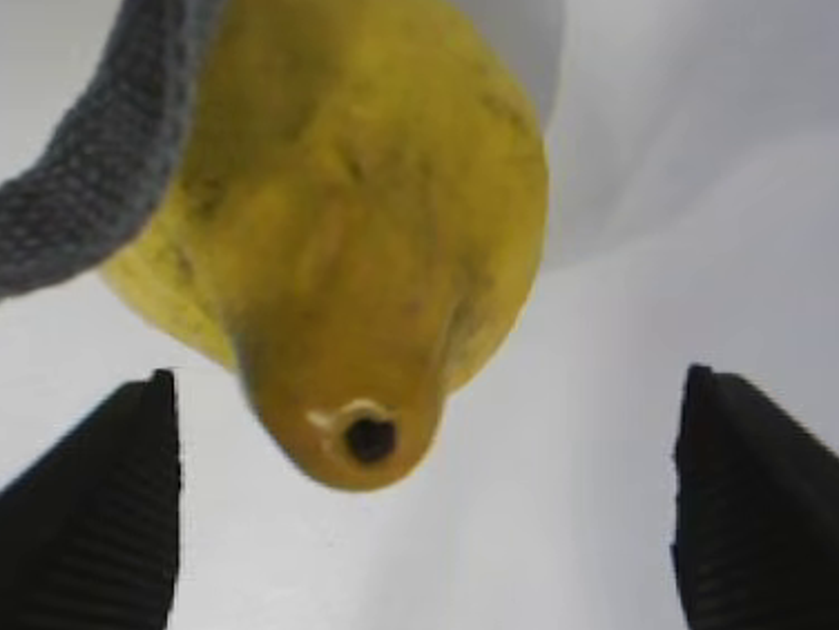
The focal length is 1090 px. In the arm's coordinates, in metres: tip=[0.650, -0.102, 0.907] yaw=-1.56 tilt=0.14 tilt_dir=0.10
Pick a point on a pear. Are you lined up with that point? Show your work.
Pear: pixel (349, 217)
Where the gripper would land: (422, 450)
Gap right in the image ≈ -0.009 m
Gap up in the image ≈ 0.022 m
Image right, in the arm's axes = (cos(yaw), sin(yaw)) = (cos(-1.56), sin(-1.56)) = (0.011, -1.000)
Image up, in the arm's axes = (-sin(yaw), cos(yaw)) = (1.000, 0.011)
Move = gap right * image right + gap up * image up = -0.009 * (0.011, -1.000) + 0.022 * (1.000, 0.011) = (0.022, 0.009) m
Goal = tip + move = (0.650, -0.102) + (0.022, 0.009) = (0.672, -0.093) m
Distance to move = sqrt(0.022^2 + 0.009^2) = 0.024 m
Lined up (within 0.02 m)? 0.024 >= 0.02, so no
